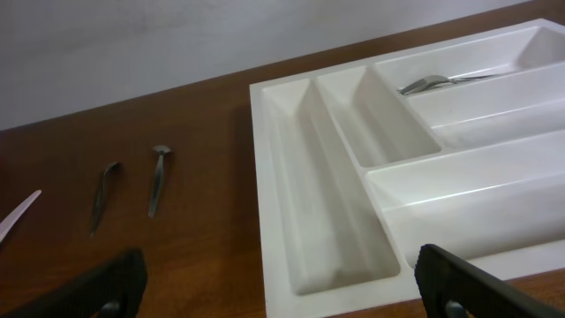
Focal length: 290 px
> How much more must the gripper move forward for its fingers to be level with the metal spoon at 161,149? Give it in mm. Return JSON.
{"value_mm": 317}
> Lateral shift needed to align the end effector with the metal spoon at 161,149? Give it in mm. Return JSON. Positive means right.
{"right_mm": -182}
